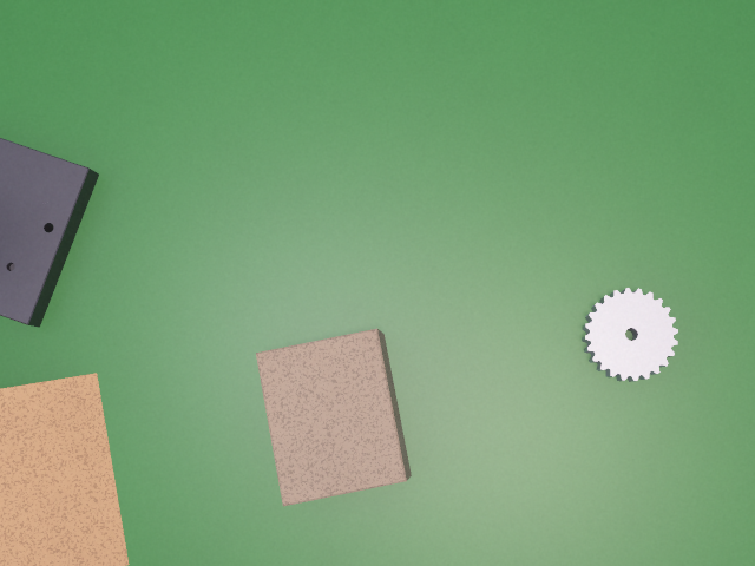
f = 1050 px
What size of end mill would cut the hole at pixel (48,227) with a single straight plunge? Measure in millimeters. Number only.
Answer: 5
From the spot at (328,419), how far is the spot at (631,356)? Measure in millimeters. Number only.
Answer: 144
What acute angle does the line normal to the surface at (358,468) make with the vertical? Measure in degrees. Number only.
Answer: 0
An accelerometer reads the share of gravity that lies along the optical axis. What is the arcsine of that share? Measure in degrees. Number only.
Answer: 82
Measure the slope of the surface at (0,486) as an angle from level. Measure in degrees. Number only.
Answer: 27
